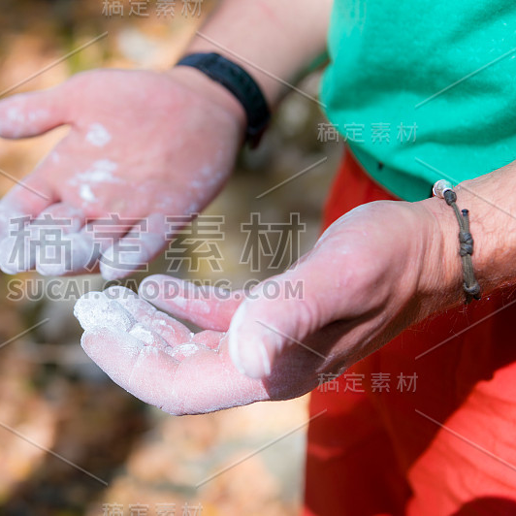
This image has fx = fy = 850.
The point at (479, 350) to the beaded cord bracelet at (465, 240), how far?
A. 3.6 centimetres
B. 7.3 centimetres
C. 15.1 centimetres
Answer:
B. 7.3 centimetres
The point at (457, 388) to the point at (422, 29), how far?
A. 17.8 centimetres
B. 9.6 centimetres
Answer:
A. 17.8 centimetres
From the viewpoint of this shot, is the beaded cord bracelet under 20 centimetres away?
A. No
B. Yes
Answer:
A. No
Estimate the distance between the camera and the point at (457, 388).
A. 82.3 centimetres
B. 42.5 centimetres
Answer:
B. 42.5 centimetres
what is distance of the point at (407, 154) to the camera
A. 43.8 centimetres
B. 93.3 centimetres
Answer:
A. 43.8 centimetres
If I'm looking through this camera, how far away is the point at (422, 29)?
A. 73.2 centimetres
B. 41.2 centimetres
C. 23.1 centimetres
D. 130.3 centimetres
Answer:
B. 41.2 centimetres
